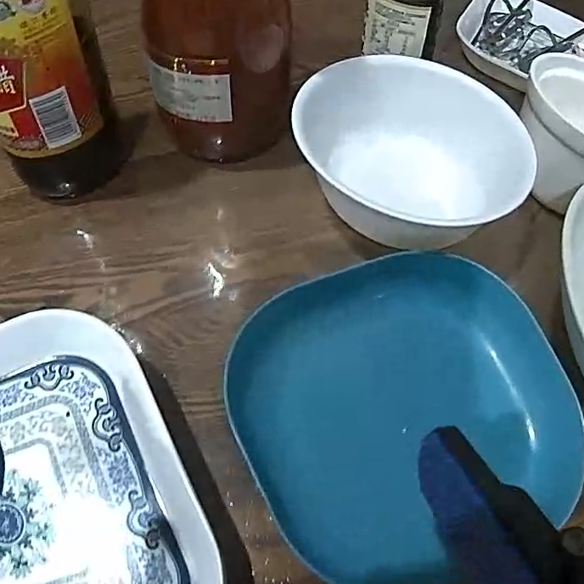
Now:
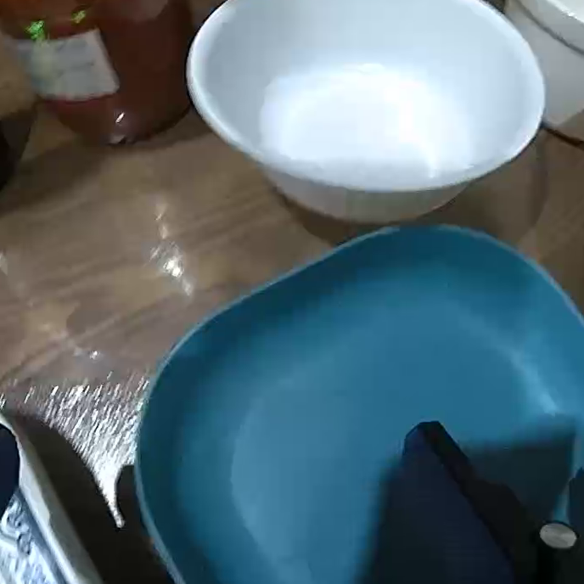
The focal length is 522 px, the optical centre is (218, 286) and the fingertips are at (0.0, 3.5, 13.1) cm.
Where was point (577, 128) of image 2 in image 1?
[558, 204]
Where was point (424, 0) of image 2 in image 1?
[461, 94]
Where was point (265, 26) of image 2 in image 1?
[344, 94]
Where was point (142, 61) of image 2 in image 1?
[247, 100]
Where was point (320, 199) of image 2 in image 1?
[366, 225]
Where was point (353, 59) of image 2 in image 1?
[403, 129]
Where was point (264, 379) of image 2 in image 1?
[314, 343]
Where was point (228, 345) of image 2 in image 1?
[291, 317]
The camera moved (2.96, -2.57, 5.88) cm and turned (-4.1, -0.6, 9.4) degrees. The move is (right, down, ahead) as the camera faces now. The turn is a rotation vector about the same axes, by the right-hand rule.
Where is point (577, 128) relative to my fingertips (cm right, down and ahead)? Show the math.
In image 1: (558, 204)
Lens distortion: too large to triangulate
Depth ≈ 16.9 cm
Right of the camera ≈ 14.7 cm
Down from the camera ≈ -6.5 cm
Offset = (right, down, depth) - fingertips = (14.7, -6.5, 16.9) - (0.0, 3.5, 13.1) = (14.7, -10.0, 3.8) cm
Would closing now pinch that exact spot? no
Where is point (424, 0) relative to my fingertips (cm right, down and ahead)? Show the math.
In image 1: (461, 94)
Lens distortion: too large to triangulate
Depth ≈ 16.7 cm
Right of the camera ≈ 7.9 cm
Down from the camera ≈ -11.0 cm
Offset = (right, down, depth) - fingertips = (7.9, -11.0, 16.7) - (0.0, 3.5, 13.1) = (7.9, -14.5, 3.6) cm
Would closing now pinch that exact spot? no
